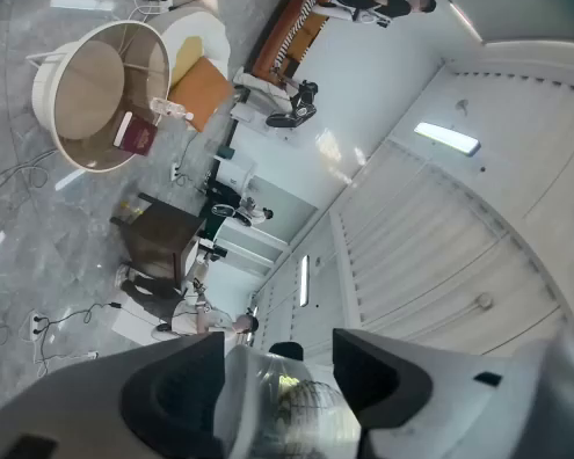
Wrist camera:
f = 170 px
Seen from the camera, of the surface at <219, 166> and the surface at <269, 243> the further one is the surface at <269, 243>.
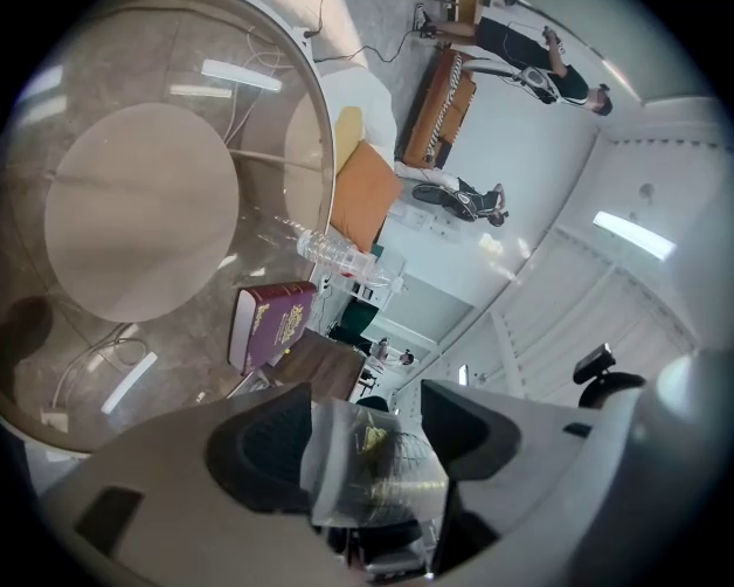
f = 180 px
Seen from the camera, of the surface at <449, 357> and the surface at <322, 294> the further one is the surface at <449, 357>.
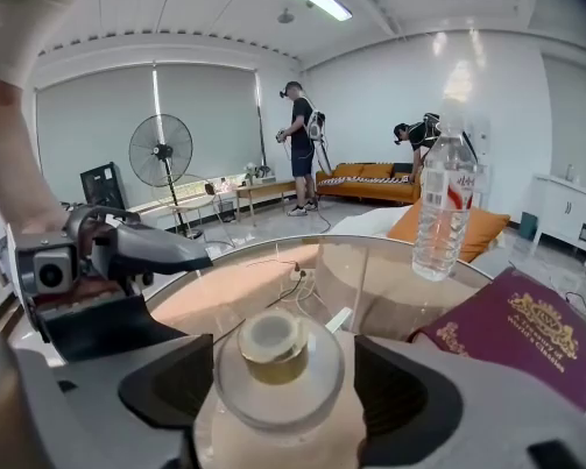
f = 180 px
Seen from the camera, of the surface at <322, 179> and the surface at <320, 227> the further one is the surface at <322, 179>.
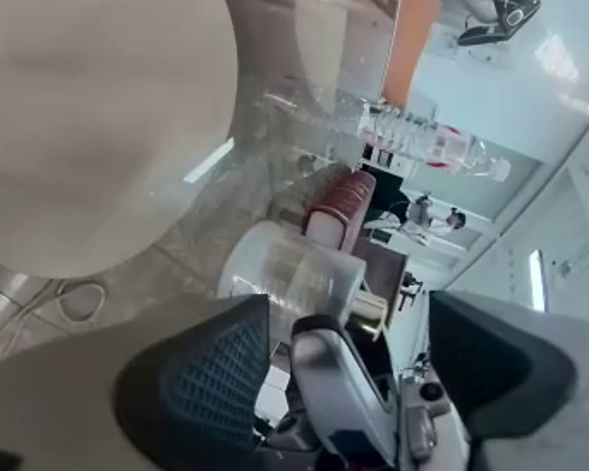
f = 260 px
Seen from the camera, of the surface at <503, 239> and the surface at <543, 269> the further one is the surface at <503, 239>.
